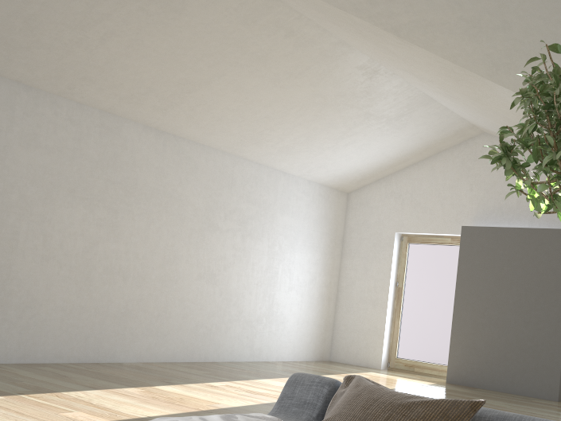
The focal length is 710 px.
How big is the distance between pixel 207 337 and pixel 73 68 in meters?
3.79

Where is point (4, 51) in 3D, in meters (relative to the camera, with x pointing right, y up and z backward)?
(-2.50, 1.44, -6.88)

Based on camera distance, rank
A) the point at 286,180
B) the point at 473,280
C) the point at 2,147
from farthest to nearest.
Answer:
the point at 286,180, the point at 473,280, the point at 2,147

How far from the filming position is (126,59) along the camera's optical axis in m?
7.27

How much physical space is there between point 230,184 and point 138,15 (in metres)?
3.30

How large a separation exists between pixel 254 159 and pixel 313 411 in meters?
7.65

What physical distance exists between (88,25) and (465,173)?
19.2ft

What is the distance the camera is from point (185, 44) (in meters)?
7.18

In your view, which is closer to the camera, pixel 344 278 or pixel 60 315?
pixel 60 315

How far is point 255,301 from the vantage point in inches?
393

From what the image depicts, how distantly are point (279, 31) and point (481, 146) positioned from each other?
4334 mm

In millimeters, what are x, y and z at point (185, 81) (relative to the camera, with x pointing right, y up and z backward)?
(-995, 1364, -7799)

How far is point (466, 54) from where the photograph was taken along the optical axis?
568 centimetres

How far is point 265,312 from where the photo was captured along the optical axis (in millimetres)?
10143

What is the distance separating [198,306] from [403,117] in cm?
365

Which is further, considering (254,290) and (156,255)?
(254,290)

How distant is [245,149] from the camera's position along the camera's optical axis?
954cm

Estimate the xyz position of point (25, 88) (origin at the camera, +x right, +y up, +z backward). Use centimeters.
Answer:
(-251, 119, -742)

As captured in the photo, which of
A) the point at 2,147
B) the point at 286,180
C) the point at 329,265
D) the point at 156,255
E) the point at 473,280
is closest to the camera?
the point at 2,147

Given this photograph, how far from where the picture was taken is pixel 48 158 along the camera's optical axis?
25.0ft

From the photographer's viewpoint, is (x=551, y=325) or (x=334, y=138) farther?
(x=334, y=138)

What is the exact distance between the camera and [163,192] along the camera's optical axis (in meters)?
8.74

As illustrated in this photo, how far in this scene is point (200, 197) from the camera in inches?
362
